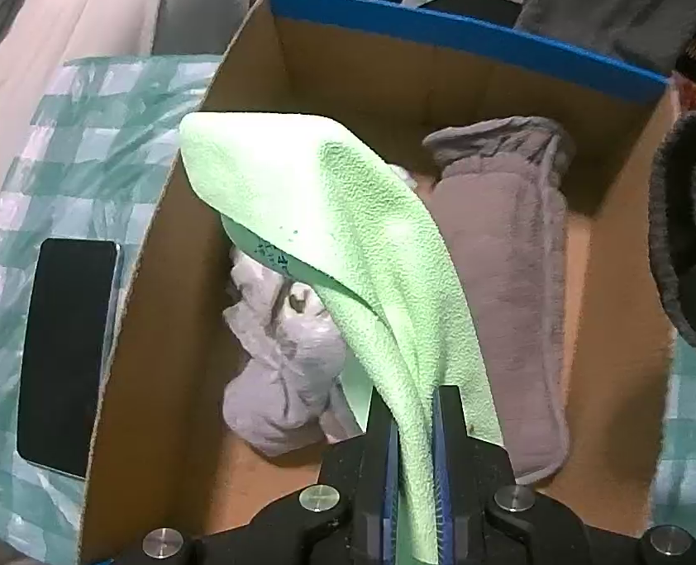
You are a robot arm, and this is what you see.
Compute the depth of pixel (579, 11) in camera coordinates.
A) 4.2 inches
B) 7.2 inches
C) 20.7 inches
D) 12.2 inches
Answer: C) 20.7 inches
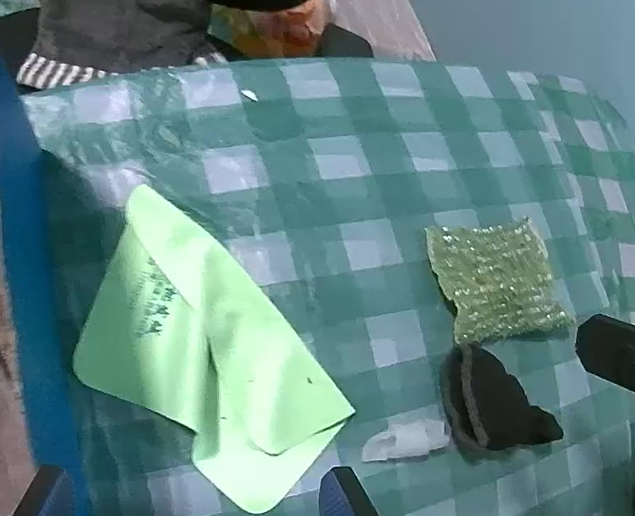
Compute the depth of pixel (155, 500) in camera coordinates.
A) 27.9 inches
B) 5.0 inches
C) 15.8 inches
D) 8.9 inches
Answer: D) 8.9 inches
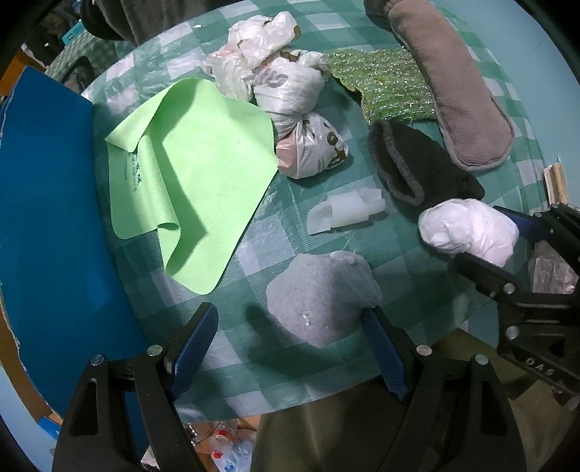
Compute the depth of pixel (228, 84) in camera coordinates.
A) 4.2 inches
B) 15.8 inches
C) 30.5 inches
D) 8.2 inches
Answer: A) 4.2 inches
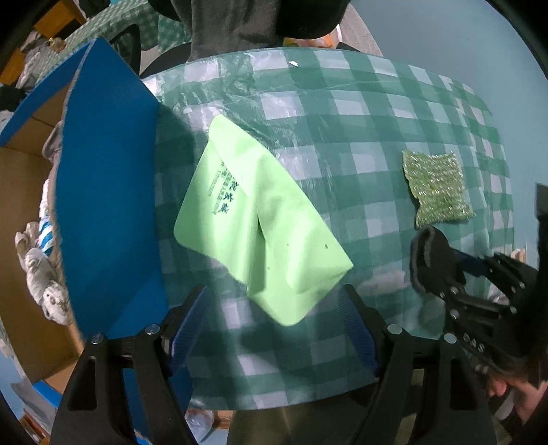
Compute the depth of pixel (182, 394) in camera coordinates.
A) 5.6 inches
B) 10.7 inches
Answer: A) 5.6 inches
